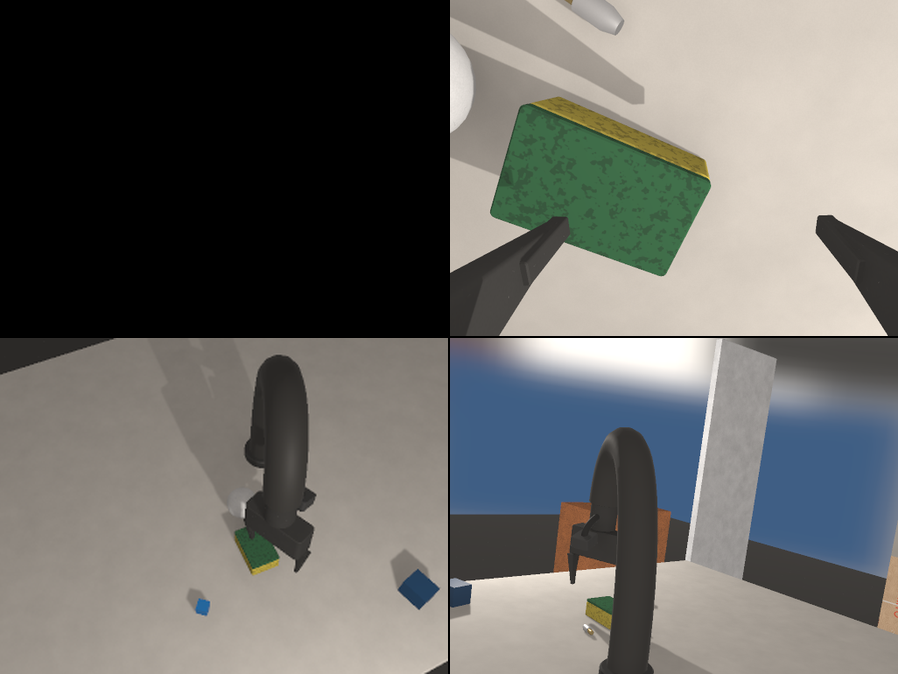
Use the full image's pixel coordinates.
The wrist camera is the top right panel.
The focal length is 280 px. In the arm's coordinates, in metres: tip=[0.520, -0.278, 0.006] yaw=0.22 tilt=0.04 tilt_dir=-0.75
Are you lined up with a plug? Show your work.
Plug: pixel (587, 5)
Going straight down, the gripper lands at: (692, 204)
Gap right in the image ~ -0.048 m
Gap up in the image ~ 0.092 m
Image right, in the arm's axes = (cos(yaw), sin(yaw)) = (cos(0.22), sin(0.22)) = (0.976, 0.218)
Image up, in the arm's axes = (-sin(yaw), cos(yaw)) = (-0.218, 0.976)
Move = gap right * image right + gap up * image up = -0.048 * (0.976, 0.218) + 0.092 * (-0.218, 0.976) = (-0.067, 0.079) m
Target = tip + move = (0.520, -0.278) + (-0.067, 0.079) = (0.453, -0.199) m
Distance to move = sqrt((-0.067)**2 + 0.079**2) = 0.104 m
Lined up (within 0.02 m)? 0.104 >= 0.02, so no
